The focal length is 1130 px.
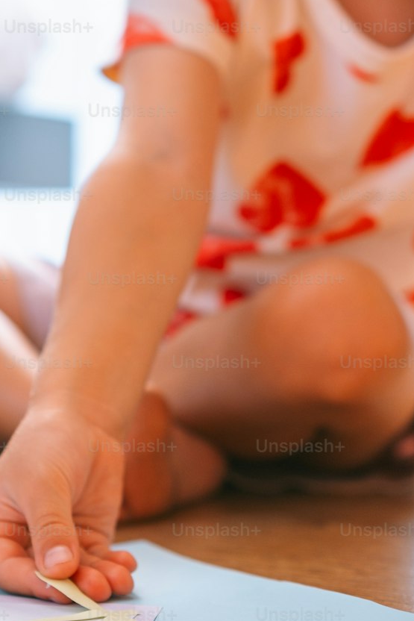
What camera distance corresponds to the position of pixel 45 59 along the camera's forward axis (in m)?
1.69

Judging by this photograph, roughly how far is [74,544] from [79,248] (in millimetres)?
190

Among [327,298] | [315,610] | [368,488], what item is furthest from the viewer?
[368,488]

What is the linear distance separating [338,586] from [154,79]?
358 millimetres

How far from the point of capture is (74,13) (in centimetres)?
225

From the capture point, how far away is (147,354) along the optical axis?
23.8 inches

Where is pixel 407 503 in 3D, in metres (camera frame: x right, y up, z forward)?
(0.14, -0.14, 0.83)

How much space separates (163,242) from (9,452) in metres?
0.18

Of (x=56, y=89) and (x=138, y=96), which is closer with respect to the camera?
(x=138, y=96)

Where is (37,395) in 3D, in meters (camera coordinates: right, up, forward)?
(-0.08, -0.04, 0.56)

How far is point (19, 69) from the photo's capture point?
5.13 ft

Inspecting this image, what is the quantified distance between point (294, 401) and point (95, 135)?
1.53 meters

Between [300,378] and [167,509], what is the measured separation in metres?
0.12

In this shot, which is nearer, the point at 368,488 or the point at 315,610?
the point at 315,610

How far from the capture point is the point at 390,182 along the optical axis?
2.97 feet

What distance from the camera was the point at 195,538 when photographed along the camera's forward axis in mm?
679

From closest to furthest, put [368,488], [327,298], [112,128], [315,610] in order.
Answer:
[315,610]
[327,298]
[368,488]
[112,128]

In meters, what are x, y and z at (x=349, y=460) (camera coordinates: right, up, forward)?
(0.11, -0.11, 0.87)

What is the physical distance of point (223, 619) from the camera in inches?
18.9

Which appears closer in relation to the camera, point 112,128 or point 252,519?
point 252,519

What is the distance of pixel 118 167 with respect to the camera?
2.19 ft

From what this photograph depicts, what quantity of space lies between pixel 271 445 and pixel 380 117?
0.28 m

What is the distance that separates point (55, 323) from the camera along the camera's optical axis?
0.60m
